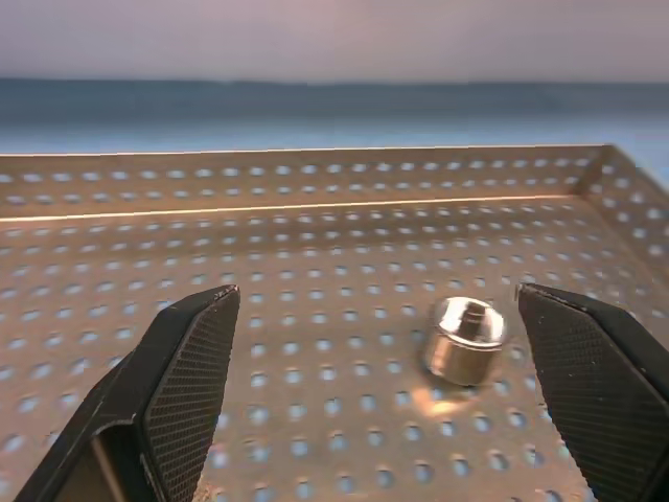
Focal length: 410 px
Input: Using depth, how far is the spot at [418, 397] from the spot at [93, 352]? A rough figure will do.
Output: Approximately 153 millimetres
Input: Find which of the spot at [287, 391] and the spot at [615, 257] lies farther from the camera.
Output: The spot at [615, 257]
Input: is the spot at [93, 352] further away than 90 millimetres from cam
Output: Yes
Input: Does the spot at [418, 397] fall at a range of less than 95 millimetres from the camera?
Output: No
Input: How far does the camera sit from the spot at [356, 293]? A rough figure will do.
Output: Approximately 229 millimetres
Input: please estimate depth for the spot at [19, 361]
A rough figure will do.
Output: Approximately 188 millimetres
